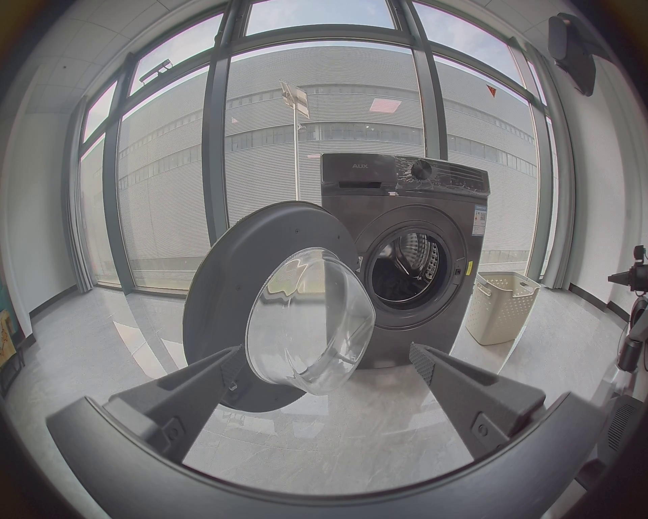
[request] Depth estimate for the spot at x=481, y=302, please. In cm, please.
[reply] roughly 71.5 cm
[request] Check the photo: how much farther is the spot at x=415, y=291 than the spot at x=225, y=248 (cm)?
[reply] roughly 46.1 cm
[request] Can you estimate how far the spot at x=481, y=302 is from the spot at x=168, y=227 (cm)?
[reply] roughly 223.8 cm
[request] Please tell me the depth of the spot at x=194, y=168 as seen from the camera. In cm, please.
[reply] roughly 101.9 cm
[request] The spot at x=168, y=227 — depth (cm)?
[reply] roughly 117.0 cm
